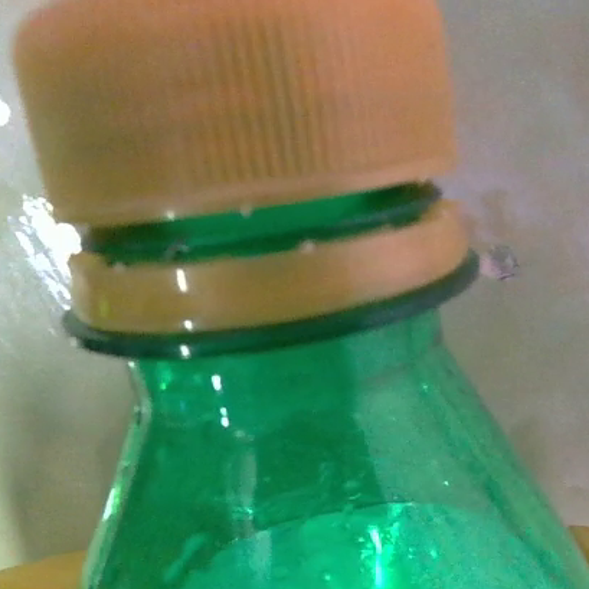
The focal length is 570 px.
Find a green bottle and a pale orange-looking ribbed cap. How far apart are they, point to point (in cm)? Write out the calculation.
Green bottle: pixel (324, 522), depth ≈ 5.8 cm
Pale orange-looking ribbed cap: pixel (173, 105), depth ≈ 5.6 cm
Offset in the image plane ≈ 4.4 cm
Depth offset = 5.8 − 5.6 = 0.2 cm
Straight-line distance = √(offset in the image plane² + depth offset²) = √(4.4² + 0.2²) = 4.4 cm
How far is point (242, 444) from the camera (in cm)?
6.1
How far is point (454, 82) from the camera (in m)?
0.071
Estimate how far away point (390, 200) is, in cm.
6.5
